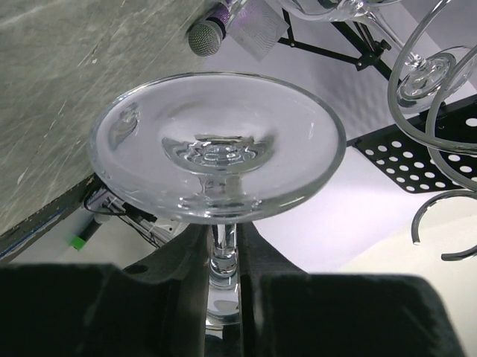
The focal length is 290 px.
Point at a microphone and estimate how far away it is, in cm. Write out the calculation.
Position in the image: (207, 33)
Endpoints: (201, 19), (220, 42)
Size in the image = √((220 − 201)² + (42 − 19)²) = 30 px
Actual size ≈ 4.3 cm
Distance from the camera = focal length × actual size / size in the image = 290 × 4.3 / 30 = 41.6 cm
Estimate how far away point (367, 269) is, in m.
1.090
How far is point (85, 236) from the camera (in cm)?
102.9
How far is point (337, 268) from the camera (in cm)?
110.5
